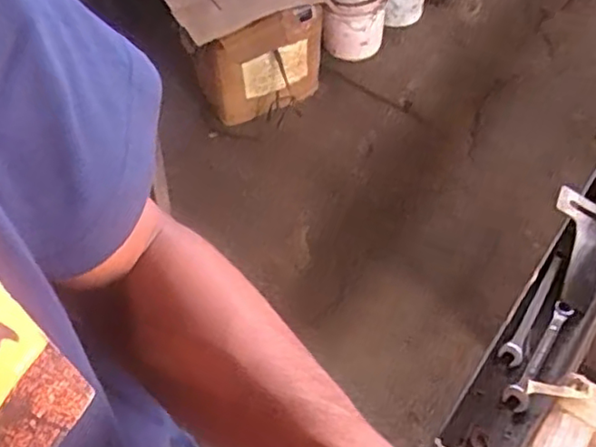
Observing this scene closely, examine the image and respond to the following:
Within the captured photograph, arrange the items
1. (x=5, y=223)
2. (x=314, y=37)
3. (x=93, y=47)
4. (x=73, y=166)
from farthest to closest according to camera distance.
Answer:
1. (x=314, y=37)
2. (x=93, y=47)
3. (x=73, y=166)
4. (x=5, y=223)

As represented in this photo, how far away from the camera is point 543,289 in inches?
23.18

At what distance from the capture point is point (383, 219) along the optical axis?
1657mm

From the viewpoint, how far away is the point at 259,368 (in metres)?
0.29

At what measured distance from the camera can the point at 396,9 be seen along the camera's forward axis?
1982 mm

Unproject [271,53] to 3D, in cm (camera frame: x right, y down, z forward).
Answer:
(-7.0, -44.7, 164.5)

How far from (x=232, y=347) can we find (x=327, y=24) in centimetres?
168.2

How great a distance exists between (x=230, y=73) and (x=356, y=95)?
1.612 feet

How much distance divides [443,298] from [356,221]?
30.9 cm

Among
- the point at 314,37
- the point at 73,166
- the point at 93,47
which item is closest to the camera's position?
the point at 73,166

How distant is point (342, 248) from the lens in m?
1.66

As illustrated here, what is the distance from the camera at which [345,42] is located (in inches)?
78.11

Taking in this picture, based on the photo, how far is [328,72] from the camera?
200.0cm

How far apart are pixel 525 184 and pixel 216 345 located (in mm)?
1516

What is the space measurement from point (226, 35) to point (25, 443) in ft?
4.89

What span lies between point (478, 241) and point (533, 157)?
0.37 metres

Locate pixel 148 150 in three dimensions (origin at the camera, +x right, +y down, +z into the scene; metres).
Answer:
(-0.078, -0.038, 0.325)

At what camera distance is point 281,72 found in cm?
172.0

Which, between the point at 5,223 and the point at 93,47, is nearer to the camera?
the point at 5,223

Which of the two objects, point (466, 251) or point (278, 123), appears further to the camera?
point (278, 123)

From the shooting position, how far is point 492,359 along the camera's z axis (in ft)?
1.86

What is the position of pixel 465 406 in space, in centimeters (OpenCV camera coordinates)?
(14.4, 15.8, 54.2)
